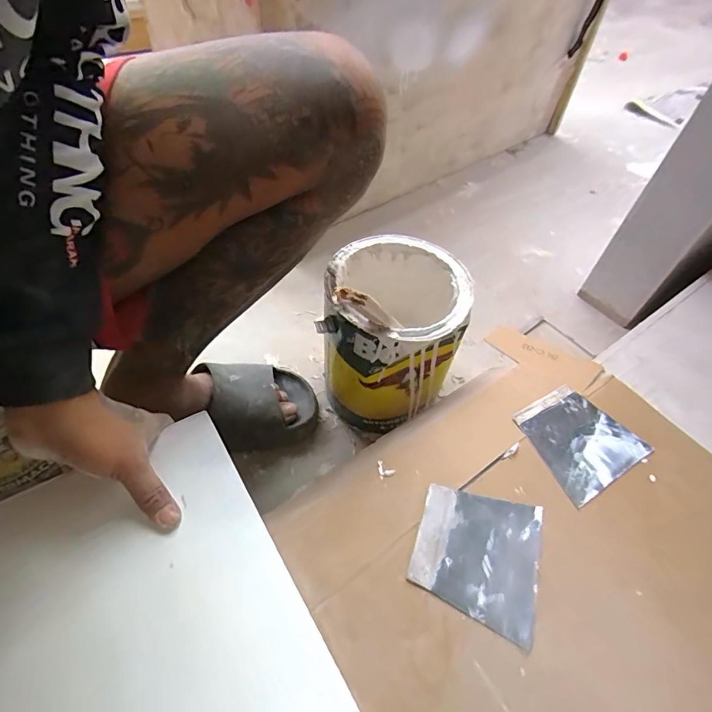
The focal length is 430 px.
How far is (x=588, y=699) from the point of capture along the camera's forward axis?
30.9cm

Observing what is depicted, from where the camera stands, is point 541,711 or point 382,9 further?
point 382,9

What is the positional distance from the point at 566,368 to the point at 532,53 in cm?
79.7

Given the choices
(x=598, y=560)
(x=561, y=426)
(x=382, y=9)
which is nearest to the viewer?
(x=598, y=560)

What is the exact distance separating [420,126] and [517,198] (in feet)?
1.082

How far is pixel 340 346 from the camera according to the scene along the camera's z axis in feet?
1.595

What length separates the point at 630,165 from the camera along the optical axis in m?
1.123

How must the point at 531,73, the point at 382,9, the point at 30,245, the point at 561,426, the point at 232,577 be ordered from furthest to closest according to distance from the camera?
the point at 531,73
the point at 382,9
the point at 561,426
the point at 232,577
the point at 30,245

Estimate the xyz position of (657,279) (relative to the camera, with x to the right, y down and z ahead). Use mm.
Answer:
(501, -126, 723)

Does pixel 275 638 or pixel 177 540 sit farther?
pixel 177 540

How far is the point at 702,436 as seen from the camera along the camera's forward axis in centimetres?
45.0

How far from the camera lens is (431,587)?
344mm

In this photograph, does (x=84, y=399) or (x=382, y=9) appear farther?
(x=382, y=9)

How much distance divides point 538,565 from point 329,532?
17.6 cm

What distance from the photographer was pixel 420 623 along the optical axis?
33.0 centimetres

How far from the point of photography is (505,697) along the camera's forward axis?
306 millimetres

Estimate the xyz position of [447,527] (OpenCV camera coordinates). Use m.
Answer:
(0.078, 0.147, 0.371)

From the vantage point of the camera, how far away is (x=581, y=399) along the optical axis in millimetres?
460

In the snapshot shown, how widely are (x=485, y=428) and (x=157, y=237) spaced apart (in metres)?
0.355

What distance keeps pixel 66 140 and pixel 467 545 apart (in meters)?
0.420

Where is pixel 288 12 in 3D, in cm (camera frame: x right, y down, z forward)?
(-8.5, -43.1, 54.7)

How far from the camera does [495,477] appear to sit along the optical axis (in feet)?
1.329

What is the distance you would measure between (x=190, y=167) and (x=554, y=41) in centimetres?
98.7
